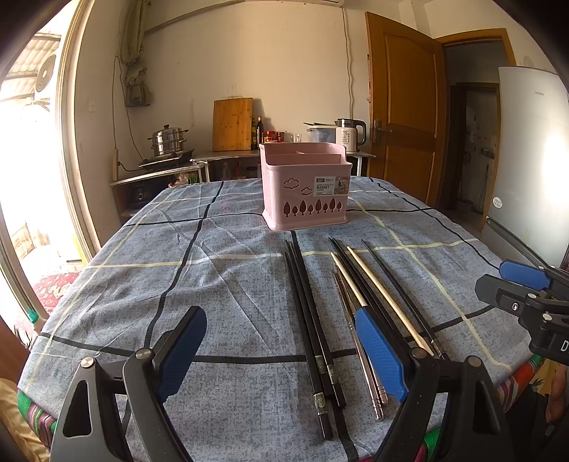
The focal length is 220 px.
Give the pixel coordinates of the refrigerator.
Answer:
(533, 149)

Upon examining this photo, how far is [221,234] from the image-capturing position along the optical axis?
1.143 ft

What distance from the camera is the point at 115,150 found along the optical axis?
3.560ft

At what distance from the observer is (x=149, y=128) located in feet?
4.61

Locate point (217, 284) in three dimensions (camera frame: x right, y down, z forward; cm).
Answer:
(-7.6, 4.1, 24.7)

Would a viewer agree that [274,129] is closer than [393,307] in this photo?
No

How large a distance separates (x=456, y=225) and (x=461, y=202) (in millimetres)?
3335

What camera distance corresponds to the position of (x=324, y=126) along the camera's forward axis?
1.38 metres

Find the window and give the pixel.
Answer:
(25, 171)

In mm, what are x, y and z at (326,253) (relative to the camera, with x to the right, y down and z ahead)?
(62, 6, 304)

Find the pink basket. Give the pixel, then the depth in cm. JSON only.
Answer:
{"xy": [306, 188], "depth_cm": 34.6}

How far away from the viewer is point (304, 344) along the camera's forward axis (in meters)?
0.18

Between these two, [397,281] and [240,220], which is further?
[240,220]

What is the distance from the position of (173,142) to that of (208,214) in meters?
1.22

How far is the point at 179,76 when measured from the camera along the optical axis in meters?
1.23

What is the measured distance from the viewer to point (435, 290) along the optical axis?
0.22 meters

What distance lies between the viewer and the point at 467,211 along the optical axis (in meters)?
2.54

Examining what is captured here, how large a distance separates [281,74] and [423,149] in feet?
4.29

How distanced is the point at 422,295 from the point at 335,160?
0.28 m

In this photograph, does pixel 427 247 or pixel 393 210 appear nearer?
pixel 427 247
